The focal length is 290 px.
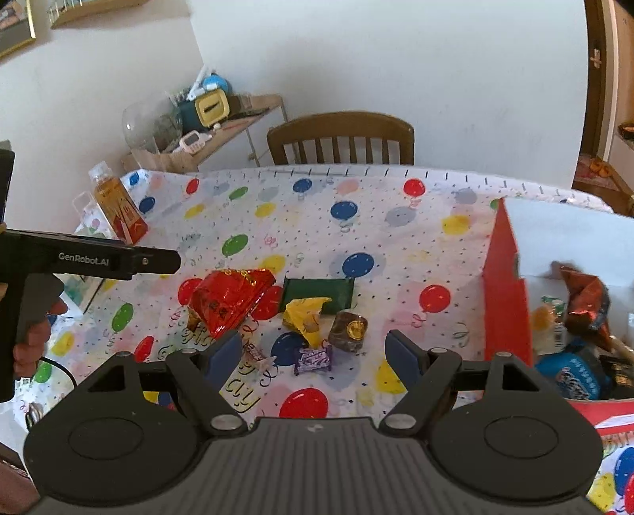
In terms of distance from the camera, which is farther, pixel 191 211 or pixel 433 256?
pixel 191 211

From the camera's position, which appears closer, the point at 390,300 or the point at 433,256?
the point at 390,300

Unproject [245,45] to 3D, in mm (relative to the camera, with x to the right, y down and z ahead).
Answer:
(-279, -904, 951)

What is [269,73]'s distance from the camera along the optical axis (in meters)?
1.03

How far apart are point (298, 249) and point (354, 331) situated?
171 mm

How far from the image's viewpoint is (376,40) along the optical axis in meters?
0.82

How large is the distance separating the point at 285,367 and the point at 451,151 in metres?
1.09

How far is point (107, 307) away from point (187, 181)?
0.37m

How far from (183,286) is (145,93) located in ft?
2.87

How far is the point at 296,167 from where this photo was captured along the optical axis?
1.978 ft

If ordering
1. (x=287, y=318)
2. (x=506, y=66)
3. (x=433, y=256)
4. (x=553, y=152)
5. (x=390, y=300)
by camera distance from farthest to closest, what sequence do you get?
(x=553, y=152), (x=506, y=66), (x=433, y=256), (x=390, y=300), (x=287, y=318)

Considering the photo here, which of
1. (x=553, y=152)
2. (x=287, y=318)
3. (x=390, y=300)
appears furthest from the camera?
(x=553, y=152)

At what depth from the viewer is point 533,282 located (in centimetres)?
28.1

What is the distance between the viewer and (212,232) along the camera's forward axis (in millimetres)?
489

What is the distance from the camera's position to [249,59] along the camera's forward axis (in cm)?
99.8

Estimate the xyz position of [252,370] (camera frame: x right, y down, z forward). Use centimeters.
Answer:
(-6.3, 10.8, 28.6)

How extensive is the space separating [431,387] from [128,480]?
0.07m

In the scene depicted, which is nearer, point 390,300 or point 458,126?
point 390,300

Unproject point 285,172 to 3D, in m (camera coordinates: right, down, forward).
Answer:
(-0.058, -0.190, 0.591)

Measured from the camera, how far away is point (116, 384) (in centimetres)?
7.0

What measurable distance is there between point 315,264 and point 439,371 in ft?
1.02

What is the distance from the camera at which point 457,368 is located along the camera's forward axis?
0.252 feet

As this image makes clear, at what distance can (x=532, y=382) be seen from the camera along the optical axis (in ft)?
0.20
